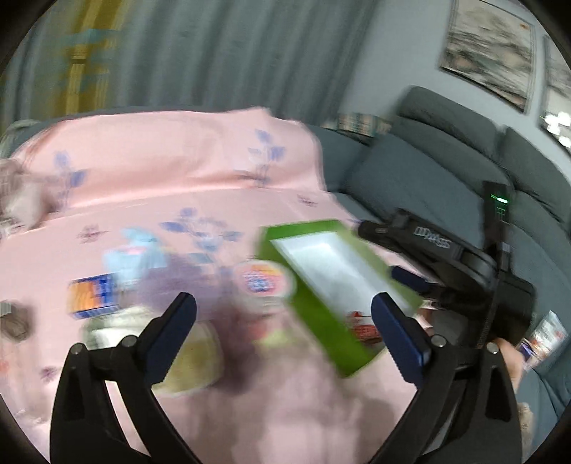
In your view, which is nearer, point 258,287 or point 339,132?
point 258,287

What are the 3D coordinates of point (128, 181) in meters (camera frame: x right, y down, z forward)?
(-0.397, -0.134, 0.441)

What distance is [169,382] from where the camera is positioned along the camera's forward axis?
170mm

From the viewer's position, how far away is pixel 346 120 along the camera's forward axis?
3.329 ft

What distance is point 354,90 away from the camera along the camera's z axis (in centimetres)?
124.0

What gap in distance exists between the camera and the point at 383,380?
26.6cm

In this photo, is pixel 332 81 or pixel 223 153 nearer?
pixel 223 153

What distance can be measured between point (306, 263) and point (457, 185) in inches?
28.76

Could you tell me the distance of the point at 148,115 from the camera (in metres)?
0.438

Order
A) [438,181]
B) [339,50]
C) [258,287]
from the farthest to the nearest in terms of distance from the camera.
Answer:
[339,50] > [438,181] > [258,287]

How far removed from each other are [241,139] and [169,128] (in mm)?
218

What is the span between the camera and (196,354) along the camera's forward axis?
0.198 meters

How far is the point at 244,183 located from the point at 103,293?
509 mm

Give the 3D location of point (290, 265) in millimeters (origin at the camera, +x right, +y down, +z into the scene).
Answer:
(8, 46, 322)

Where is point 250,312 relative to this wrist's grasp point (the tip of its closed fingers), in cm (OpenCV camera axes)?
(-3.7, 5.0, 9.6)

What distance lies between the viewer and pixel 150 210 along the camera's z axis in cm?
43.6

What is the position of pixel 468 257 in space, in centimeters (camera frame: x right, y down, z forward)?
(11.5, 1.5, 10.2)

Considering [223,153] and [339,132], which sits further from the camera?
[339,132]

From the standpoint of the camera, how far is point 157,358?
67 millimetres

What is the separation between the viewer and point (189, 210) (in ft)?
1.553

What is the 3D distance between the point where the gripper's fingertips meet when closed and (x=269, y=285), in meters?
0.109

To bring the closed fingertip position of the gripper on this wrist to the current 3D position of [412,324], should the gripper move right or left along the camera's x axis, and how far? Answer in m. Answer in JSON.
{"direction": "right", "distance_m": 0.055}

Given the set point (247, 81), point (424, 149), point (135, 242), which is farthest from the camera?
point (247, 81)

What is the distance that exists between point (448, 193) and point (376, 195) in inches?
12.06

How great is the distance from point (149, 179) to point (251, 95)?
2.579 feet

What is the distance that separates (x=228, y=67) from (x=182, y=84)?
236mm

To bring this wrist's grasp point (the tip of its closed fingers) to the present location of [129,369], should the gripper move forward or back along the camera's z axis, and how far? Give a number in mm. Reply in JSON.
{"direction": "back", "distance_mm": 81}
